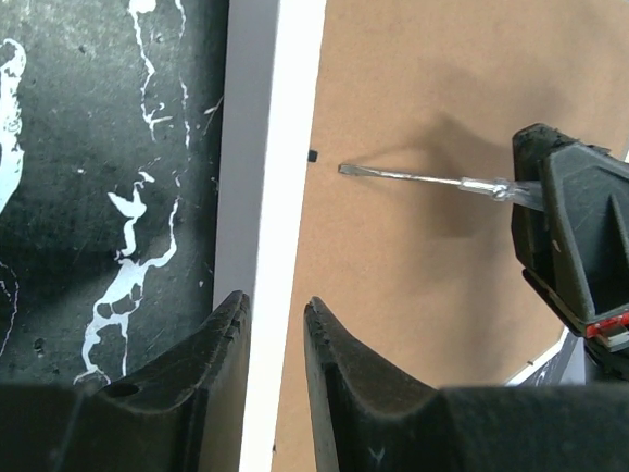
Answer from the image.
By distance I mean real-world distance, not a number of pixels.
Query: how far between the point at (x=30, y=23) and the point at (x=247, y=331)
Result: 0.102 m
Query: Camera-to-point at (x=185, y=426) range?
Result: 0.055 m
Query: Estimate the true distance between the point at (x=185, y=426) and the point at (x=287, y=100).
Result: 0.110 m
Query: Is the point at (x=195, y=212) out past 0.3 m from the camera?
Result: No
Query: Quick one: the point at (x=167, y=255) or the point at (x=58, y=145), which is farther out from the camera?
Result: The point at (x=167, y=255)
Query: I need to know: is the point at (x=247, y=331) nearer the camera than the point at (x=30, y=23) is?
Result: No
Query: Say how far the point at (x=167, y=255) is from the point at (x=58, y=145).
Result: 0.052 m
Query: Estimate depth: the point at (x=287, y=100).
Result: 0.144 m
